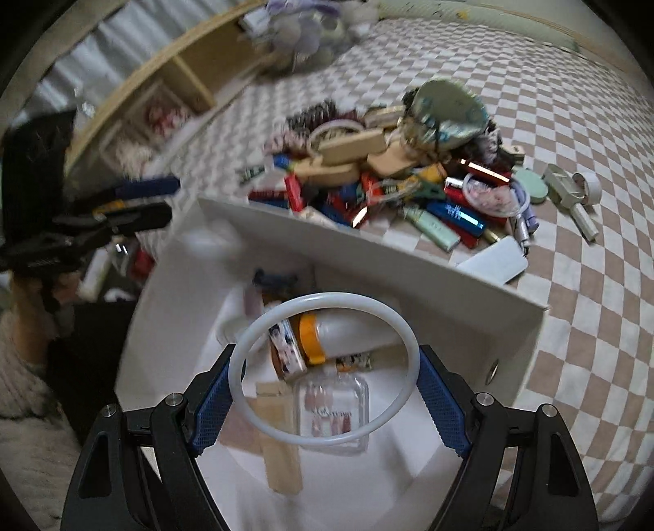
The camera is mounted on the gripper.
Prompt: Where along the depth axis is point (464, 125), counting from the camera (inches)?
Response: 8.5

Prompt: Please report the distance between the lens and point (321, 485). [inches]
Response: 7.6

Prompt: Tell me the distance from the viewpoint to point (326, 392). [inches]
Response: 8.8

Prompt: So which is further, point (300, 168) or point (466, 223)?
Response: point (300, 168)

